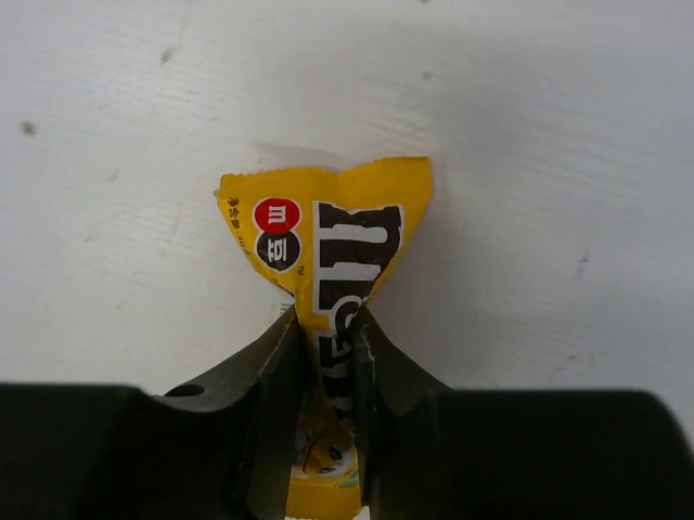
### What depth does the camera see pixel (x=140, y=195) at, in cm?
Estimated at 16.3 centimetres.

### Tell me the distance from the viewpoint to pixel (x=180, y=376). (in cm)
Somewhere near 18.2 centimetres.

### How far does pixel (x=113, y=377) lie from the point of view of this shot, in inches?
About 7.6 inches.

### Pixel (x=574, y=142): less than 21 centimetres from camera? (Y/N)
Y

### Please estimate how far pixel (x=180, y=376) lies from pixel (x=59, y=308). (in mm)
Around 66 millimetres.

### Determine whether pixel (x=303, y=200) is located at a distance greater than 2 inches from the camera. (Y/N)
Y

